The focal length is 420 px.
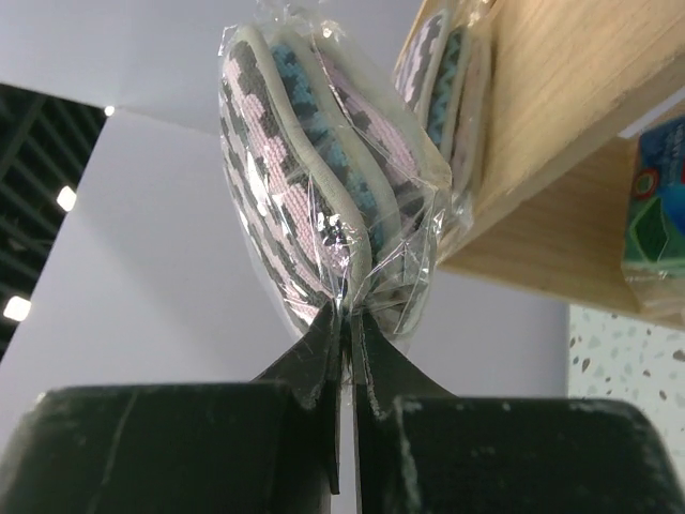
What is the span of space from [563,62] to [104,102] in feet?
2.637

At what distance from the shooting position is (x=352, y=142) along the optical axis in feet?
0.460

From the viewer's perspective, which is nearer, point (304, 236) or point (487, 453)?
point (487, 453)

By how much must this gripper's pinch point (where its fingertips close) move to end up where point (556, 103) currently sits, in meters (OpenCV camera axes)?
(0.107, -0.100, 0.065)

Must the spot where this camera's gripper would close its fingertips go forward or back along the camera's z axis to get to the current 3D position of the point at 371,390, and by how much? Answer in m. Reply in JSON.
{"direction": "back", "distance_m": 0.074}

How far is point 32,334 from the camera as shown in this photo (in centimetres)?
62.9

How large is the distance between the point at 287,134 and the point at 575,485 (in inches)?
5.29

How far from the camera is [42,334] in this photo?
24.87 inches

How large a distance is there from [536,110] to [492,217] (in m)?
0.068

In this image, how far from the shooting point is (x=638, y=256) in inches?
12.67

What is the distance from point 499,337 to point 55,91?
0.934 m

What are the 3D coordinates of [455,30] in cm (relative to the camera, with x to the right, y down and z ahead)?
(7.5, -16.7, 29.9)

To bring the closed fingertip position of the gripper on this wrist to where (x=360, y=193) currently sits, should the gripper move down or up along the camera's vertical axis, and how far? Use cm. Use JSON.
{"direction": "up", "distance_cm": 4.0}

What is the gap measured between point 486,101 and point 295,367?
260 millimetres

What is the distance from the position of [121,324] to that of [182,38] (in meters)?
0.444

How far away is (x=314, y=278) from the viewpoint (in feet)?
0.476

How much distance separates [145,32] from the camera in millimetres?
604

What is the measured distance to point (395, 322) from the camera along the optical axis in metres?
0.141

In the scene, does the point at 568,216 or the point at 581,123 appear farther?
the point at 568,216

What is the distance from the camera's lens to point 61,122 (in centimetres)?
282.5

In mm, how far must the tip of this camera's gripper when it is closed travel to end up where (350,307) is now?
17

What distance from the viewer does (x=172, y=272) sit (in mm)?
699

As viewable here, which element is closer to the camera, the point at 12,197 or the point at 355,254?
the point at 355,254

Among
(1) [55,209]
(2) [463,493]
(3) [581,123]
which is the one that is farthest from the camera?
(1) [55,209]

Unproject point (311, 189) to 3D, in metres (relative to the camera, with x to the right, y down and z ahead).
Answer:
(-0.013, -0.024, 0.138)

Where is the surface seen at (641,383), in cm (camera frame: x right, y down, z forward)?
(42.4, 17.5, 60.7)

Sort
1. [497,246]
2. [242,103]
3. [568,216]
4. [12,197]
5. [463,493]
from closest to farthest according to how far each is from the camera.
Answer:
1. [463,493]
2. [242,103]
3. [497,246]
4. [568,216]
5. [12,197]
